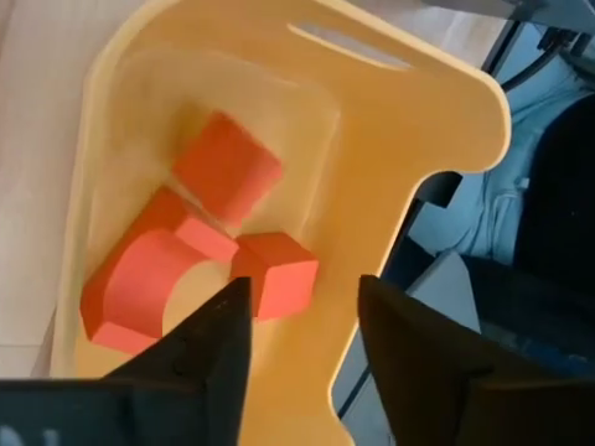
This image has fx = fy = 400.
> Say the depth of the small cube at (277, 273). Measure in millimetres.
184 millimetres
> which is deeper the spot at pixel (71, 179) or the yellow bin at (386, 162)
the yellow bin at (386, 162)
> Give me the range from the camera to the spot at pixel (430, 86). Measure in millimetres.
149 millimetres
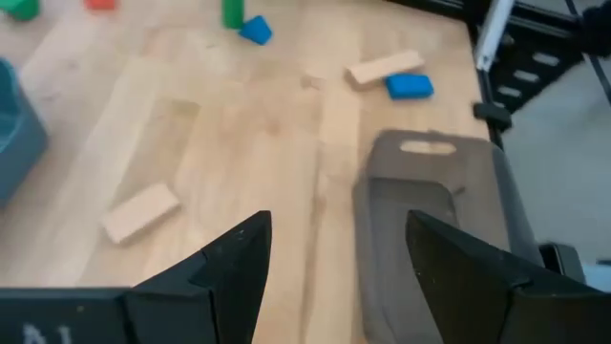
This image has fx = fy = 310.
> Say the depth of the tan block at (140, 212). Measure in millimetres.
272 millimetres
> which is deeper the spot at pixel (73, 270) or the grey bin at (391, 239)
the grey bin at (391, 239)
> Give me the range from the camera to the spot at pixel (239, 83). Measure in millimetres.
375 millimetres
